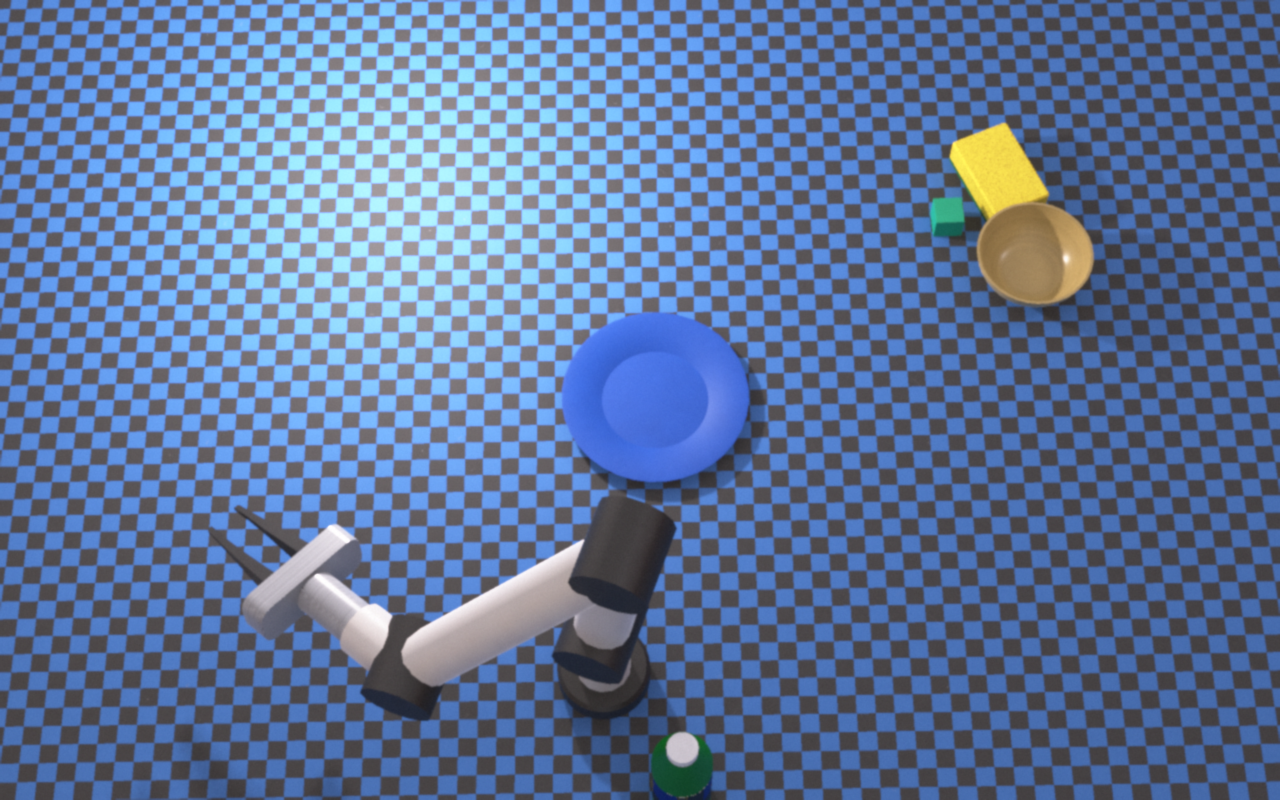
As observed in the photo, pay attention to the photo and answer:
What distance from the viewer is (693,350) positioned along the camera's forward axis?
7.657 feet

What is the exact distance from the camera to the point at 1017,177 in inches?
94.15

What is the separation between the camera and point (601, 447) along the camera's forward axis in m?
2.282

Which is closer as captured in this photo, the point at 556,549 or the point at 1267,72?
the point at 556,549

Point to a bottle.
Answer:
[681,768]

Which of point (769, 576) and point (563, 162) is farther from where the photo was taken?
point (563, 162)

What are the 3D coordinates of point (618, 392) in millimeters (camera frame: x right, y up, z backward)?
(-24, 8, -2319)

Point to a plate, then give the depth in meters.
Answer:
(655, 397), 2.315 meters

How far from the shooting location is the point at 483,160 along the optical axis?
245.3 centimetres

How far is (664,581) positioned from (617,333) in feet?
0.967

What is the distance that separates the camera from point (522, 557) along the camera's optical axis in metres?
2.241

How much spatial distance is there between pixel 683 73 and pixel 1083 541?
0.735m

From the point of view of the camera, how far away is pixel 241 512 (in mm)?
2153

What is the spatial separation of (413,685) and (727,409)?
51.3cm

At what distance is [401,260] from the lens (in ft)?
7.865

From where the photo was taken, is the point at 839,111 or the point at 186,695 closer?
the point at 186,695

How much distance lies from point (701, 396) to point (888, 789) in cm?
47.9

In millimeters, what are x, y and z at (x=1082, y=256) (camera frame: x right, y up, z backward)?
(498, 161, -2353)

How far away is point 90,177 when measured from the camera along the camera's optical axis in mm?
2449
